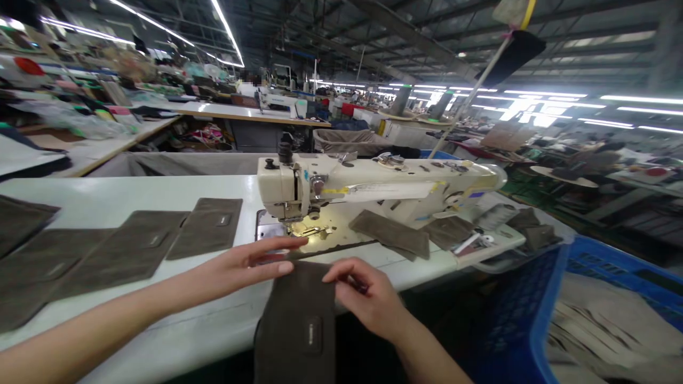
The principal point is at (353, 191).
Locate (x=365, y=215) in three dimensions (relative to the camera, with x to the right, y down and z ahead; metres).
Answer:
(0.030, 0.083, 0.427)

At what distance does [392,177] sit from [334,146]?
1.104m

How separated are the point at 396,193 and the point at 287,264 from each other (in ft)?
0.766

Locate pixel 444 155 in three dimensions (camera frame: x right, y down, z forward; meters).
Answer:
(0.856, -0.444, 1.564)

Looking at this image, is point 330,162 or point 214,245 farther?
point 214,245

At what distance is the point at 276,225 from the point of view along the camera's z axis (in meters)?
0.381

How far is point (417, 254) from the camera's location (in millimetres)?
367

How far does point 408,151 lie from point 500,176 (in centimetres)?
94.6

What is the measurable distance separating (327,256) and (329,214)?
142 millimetres

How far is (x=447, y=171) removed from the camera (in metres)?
0.345

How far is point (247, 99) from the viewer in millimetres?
2168

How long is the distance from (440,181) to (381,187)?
0.141 m

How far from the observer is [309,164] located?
0.831 feet

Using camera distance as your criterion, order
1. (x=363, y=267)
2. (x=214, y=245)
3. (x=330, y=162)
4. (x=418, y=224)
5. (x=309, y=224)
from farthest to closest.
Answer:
(x=418, y=224), (x=309, y=224), (x=214, y=245), (x=330, y=162), (x=363, y=267)

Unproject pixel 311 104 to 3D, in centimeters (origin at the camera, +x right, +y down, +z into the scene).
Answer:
(-43.0, -117.3, 168.6)

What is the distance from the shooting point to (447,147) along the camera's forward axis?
2961mm

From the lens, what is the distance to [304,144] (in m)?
1.943

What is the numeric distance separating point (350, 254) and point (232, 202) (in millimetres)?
333

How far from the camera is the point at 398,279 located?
0.326 meters

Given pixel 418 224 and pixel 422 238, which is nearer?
pixel 422 238

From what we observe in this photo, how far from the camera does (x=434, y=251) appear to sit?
1.266 feet

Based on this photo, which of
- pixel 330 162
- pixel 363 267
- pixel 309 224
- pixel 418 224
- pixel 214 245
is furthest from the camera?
pixel 418 224

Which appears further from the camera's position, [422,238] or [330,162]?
[422,238]
